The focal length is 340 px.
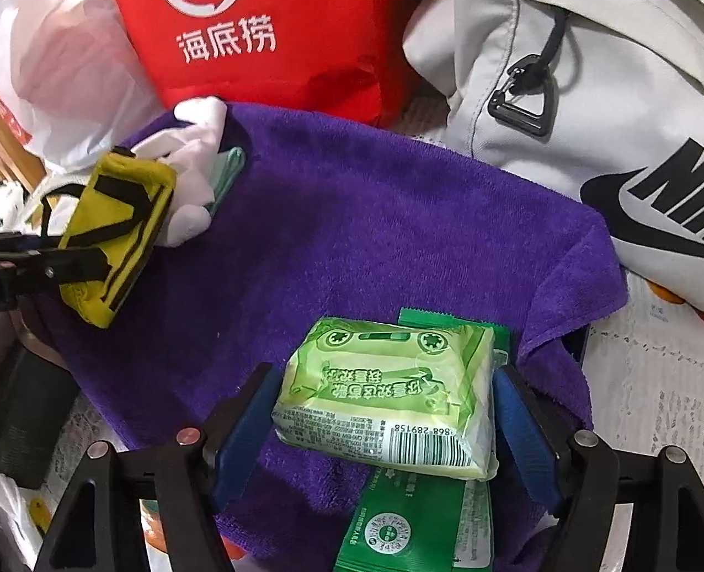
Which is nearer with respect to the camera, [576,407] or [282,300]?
[576,407]

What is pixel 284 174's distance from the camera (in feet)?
0.719

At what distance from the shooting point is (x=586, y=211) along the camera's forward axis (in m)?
0.139

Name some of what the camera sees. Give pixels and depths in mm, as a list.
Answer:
- dark green flat packet (419, 538): 94 mm
- light green tissue pack (391, 395): 96 mm
- grey Nike bag (628, 96): 90 mm
- purple towel (368, 235): 187 mm
- white glove (192, 163): 196 mm
- white logo (260, 36): 172 mm

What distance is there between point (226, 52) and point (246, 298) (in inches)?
6.95

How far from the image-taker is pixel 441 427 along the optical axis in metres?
0.086

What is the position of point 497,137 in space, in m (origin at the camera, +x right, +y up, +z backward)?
(0.072, 0.075, -0.147)

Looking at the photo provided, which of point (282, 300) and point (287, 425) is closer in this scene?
point (287, 425)

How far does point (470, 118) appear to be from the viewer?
153 millimetres

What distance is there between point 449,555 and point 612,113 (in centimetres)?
18.5

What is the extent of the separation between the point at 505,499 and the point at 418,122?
0.251 m

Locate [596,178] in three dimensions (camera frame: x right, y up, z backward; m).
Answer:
(0.116, 0.052, -0.126)

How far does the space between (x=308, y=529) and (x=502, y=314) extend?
13.4cm

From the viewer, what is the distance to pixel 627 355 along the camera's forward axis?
136 mm

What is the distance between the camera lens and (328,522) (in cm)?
11.6

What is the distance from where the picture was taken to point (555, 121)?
12.0 centimetres

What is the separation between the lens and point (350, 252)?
0.183 m

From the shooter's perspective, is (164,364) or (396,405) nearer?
(396,405)
